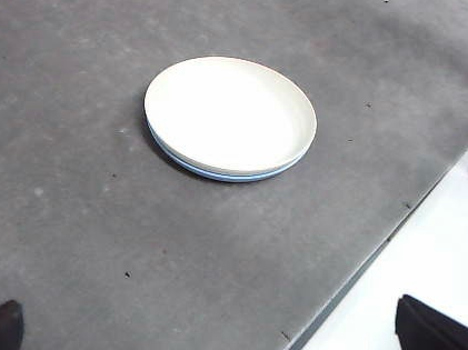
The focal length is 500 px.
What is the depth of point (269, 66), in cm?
70.0
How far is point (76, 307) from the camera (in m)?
0.46
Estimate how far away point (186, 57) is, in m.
0.69
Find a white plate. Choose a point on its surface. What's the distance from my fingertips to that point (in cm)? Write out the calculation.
Where the fingertips would meet: at (215, 311), depth: about 12.3 cm
White plate: at (227, 115), depth: about 61.7 cm
Forward = object depth - fingertip depth = 61.7 - 12.3 = 49.4 cm
Right of the fingertips: about 1.8 cm
Down from the fingertips: about -12.2 cm
Total distance = sqrt(forward^2 + right^2 + down^2) = sqrt(49.4^2 + 1.8^2 + (-12.2)^2) = 50.9 cm
